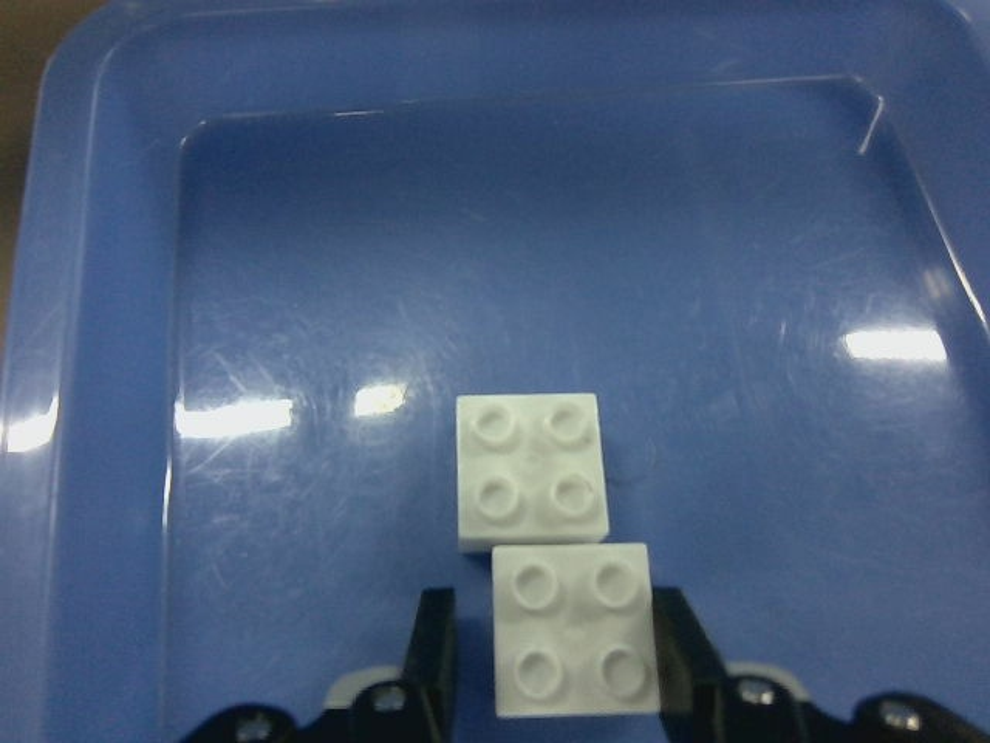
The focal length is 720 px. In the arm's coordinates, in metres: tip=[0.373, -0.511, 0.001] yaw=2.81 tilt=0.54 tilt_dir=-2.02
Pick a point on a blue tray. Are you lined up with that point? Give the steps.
Blue tray: at (703, 215)
Spot straight below the gripper: (552, 635)
Offset right in the image ≈ 0.048 m
Offset up in the image ≈ 0.113 m
Image right, in the arm's axes = (cos(yaw), sin(yaw)) = (cos(2.81), sin(2.81)) = (-0.946, 0.326)
Image up, in the arm's axes = (-sin(yaw), cos(yaw)) = (-0.326, -0.946)
Move = offset right × image right + offset up × image up = 0.048 × (-0.946, 0.326) + 0.113 × (-0.326, -0.946) = (-0.082, -0.091) m
New position = tip + move = (0.373, -0.511) + (-0.082, -0.091) = (0.291, -0.602) m
Distance to move = √((-0.082)² + (-0.091)²) = 0.122 m
Lined up (within 0.02 m)? 0.122 ≥ 0.02, so no
